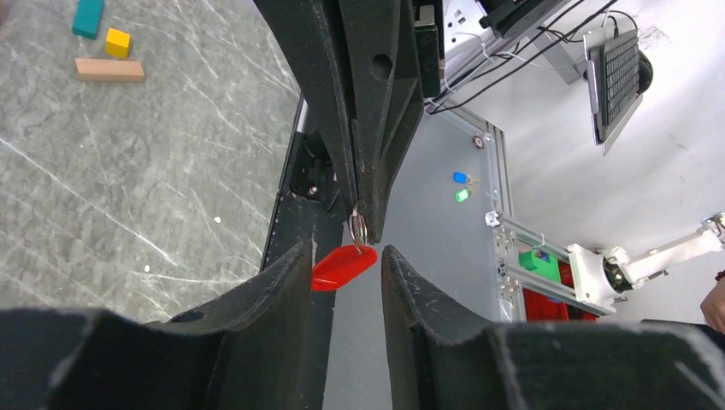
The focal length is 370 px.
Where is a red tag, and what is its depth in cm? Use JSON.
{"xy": [343, 264], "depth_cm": 16.9}
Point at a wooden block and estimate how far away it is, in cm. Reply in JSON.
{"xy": [97, 70], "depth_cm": 47.8}
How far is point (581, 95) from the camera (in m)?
1.061
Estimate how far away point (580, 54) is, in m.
0.709
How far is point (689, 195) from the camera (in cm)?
150.1
